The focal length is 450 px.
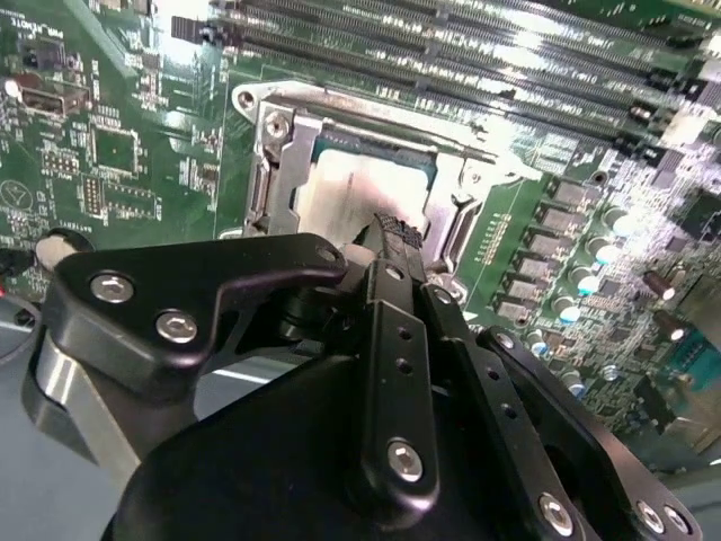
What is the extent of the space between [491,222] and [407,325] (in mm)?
87

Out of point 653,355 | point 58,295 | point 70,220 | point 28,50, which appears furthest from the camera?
point 653,355

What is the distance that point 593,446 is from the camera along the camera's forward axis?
0.090m

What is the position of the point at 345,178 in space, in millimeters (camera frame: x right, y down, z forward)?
(-4, -31, 154)

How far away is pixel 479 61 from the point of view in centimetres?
13.8

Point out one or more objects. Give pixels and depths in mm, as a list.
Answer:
- cpu (339, 192): 156 mm

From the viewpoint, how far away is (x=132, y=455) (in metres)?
0.061

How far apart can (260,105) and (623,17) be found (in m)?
0.108

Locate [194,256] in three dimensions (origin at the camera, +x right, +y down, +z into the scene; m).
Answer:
(-0.032, -0.002, 0.087)

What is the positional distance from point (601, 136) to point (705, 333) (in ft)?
0.289

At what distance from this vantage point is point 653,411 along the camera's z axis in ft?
0.639

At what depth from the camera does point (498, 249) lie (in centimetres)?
17.4

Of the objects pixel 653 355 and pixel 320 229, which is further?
pixel 653 355

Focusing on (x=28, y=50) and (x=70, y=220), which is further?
(x=70, y=220)

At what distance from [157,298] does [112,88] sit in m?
0.114

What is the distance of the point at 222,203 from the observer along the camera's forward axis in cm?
17.0

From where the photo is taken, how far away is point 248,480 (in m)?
0.058

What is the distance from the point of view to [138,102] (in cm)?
15.2
